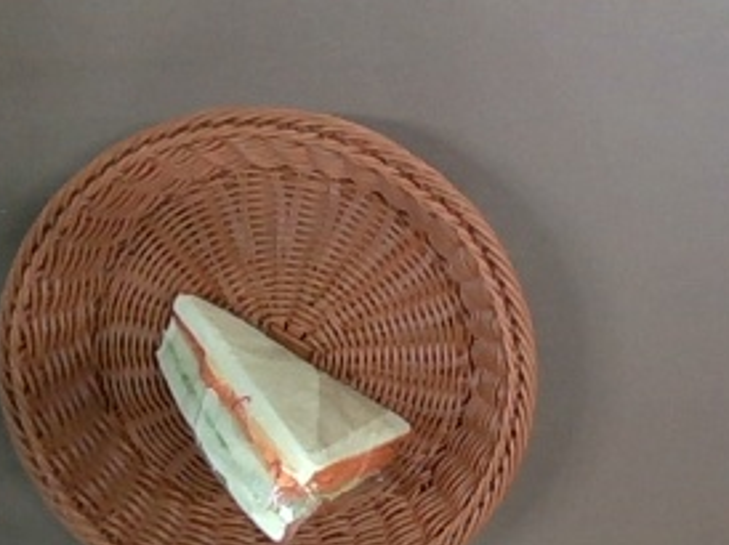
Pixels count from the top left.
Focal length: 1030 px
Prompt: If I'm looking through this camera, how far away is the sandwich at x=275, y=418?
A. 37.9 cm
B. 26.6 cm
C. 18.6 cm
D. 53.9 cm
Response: D

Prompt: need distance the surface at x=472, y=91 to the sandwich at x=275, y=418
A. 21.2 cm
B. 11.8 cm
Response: A

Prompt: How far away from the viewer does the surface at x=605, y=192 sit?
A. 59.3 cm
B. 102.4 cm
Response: A

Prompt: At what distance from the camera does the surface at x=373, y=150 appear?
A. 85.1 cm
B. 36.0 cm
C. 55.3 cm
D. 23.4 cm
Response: C

